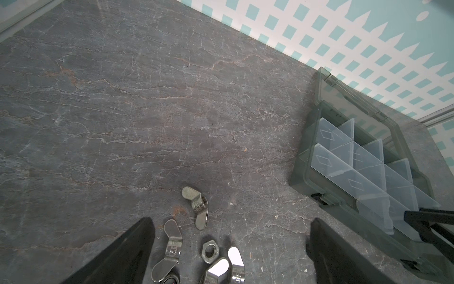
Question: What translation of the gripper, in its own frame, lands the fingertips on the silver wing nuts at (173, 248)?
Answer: Left 62 millimeters, down 95 millimeters and forward 46 millimeters.

